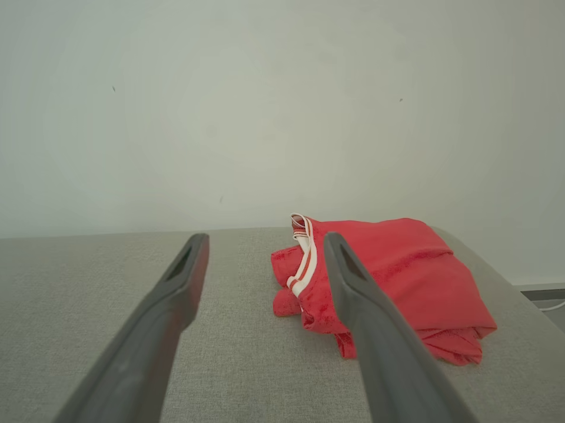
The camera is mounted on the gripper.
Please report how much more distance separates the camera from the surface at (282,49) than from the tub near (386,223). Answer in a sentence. I can't see the tub here.
How far away from the viewer does the garment near (405,276) sit? Tell me briefly. Depth: 11.0 inches.
